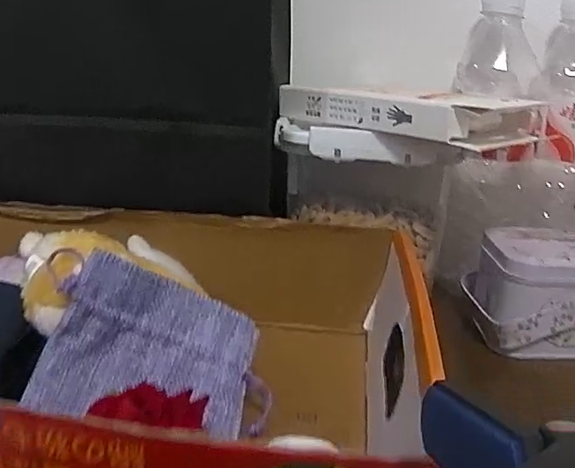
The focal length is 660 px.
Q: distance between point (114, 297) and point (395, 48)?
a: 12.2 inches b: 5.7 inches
a
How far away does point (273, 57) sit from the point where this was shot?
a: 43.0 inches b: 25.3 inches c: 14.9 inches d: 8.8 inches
c
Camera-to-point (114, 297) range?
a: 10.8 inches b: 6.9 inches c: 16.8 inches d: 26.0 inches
a
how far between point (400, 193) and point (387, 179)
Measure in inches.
0.5 inches
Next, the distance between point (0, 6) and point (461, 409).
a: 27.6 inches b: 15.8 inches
b
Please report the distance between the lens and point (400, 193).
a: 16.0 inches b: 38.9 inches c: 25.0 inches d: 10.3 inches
a
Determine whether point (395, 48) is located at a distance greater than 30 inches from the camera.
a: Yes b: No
b
